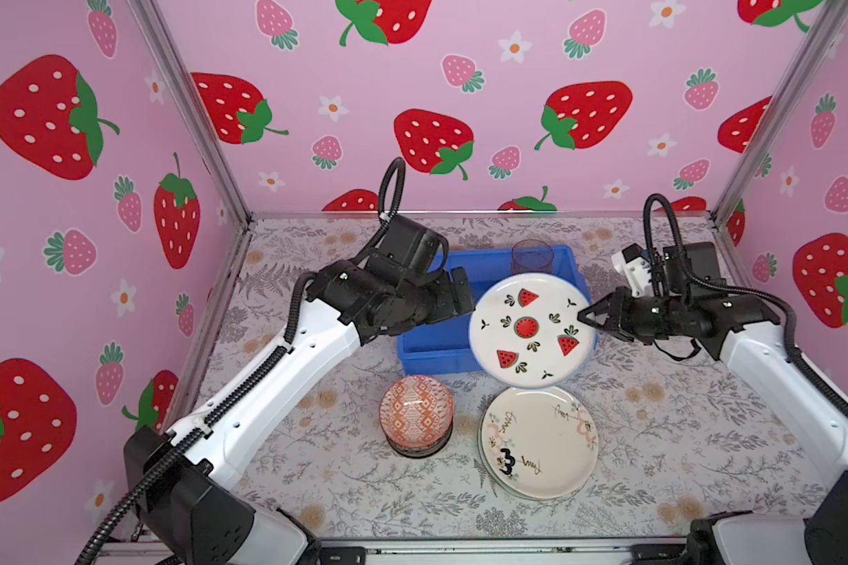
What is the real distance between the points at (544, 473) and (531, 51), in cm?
76.8
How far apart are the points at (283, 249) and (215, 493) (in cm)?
83.9
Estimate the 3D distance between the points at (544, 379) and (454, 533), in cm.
28.6
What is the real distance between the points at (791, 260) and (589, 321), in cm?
53.2
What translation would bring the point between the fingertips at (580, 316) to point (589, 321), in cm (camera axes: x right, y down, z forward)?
0.7, 0.5, -2.8
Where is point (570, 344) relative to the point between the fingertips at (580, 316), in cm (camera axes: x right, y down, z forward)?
-2.2, 4.2, -2.1
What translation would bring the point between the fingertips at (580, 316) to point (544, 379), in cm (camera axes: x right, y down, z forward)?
-6.6, 9.2, -4.4
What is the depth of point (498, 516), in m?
0.81
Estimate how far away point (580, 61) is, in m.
0.97
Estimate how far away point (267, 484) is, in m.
0.84
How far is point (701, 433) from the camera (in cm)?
89.8
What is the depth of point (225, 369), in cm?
98.4
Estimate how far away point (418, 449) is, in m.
0.79
